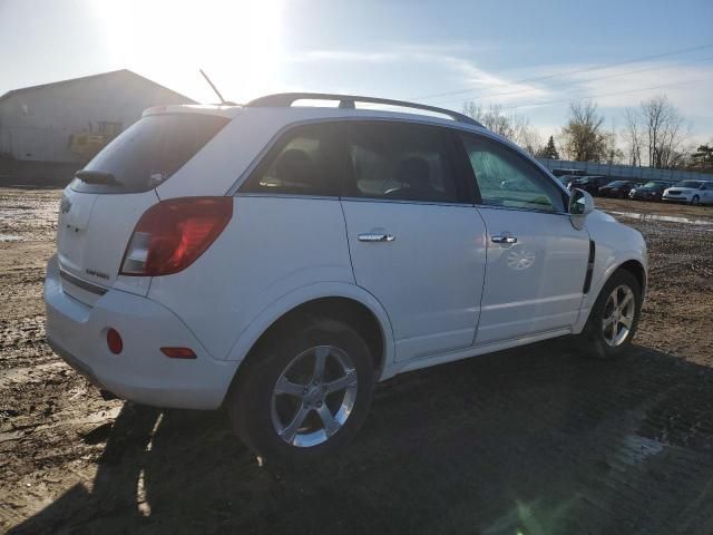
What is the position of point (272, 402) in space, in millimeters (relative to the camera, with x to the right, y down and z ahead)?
(-413, 665, 2953)

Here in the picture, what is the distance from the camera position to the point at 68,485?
2.83m

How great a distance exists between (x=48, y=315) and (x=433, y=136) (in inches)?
96.7

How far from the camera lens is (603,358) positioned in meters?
5.01

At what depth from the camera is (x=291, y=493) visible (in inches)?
114

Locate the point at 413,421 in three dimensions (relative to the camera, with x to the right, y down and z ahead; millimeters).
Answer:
(356, 956, 3727)

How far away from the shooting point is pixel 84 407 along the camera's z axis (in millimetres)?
3662

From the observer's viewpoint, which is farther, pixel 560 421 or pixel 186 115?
pixel 560 421

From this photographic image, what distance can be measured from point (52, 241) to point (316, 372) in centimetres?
828

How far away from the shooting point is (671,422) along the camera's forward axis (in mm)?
3896

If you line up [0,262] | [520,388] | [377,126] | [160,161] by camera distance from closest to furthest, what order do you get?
[160,161] < [377,126] < [520,388] < [0,262]

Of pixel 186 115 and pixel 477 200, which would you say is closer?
pixel 186 115

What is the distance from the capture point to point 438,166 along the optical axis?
375cm

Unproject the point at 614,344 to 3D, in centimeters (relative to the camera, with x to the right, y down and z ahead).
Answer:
(217, 65, 506)

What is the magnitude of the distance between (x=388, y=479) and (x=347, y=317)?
87 centimetres

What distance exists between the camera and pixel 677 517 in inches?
112

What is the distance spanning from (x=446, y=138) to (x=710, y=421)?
2531 millimetres

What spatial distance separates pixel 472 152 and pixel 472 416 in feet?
5.61

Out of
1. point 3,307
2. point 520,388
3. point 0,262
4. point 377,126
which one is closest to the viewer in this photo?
point 377,126

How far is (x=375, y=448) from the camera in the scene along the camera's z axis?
3365 millimetres

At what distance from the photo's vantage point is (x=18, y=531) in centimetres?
249

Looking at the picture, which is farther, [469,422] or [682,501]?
[469,422]

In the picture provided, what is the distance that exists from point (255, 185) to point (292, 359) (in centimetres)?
86
